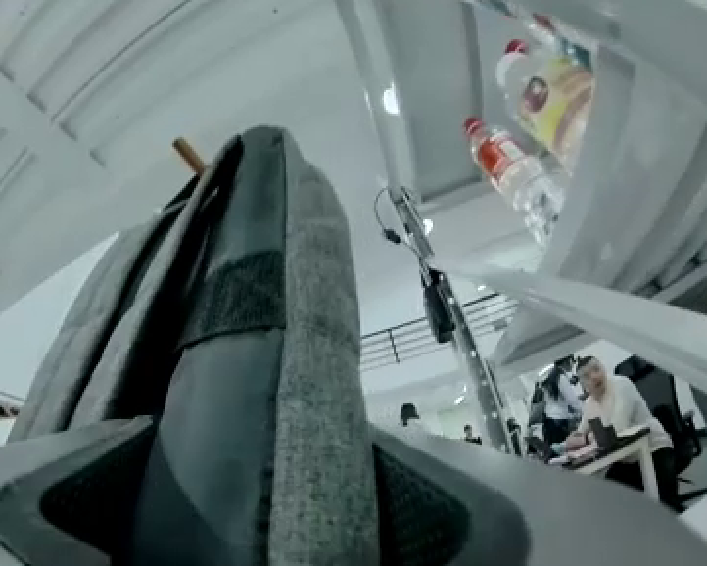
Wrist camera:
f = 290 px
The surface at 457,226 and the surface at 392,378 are 473cm apart.
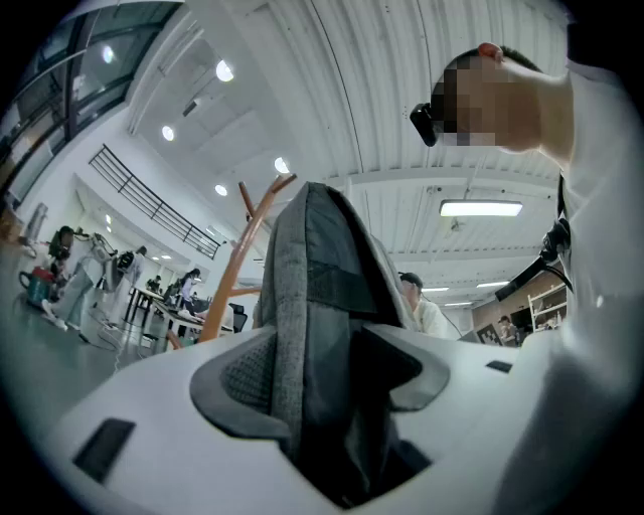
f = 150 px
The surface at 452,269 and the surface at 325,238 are 420cm apart.
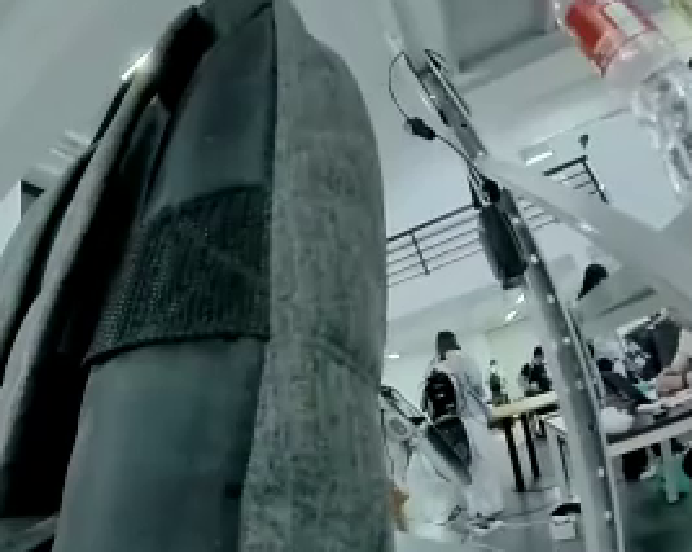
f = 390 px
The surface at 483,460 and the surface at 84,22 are 347cm apart.
